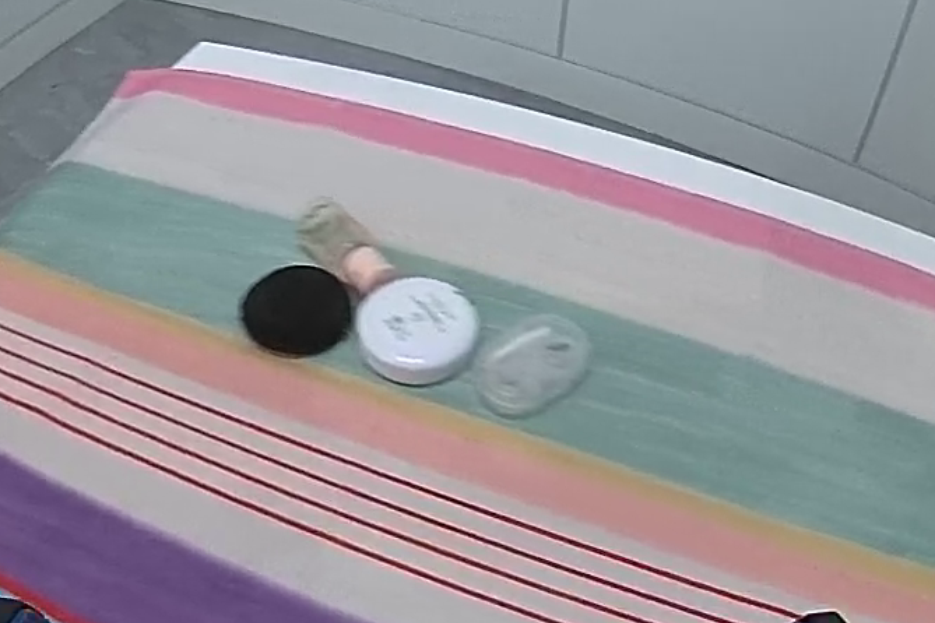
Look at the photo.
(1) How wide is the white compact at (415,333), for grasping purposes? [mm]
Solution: Looks like 57 millimetres.
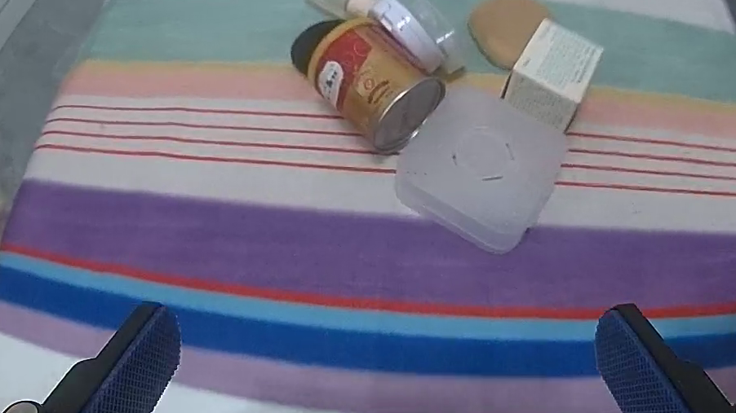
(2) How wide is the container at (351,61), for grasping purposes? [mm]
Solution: Looks like 49 millimetres.
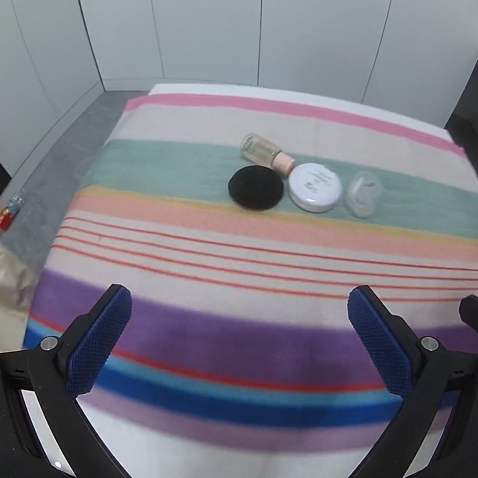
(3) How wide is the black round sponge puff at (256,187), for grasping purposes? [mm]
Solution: Looks like 56 millimetres.
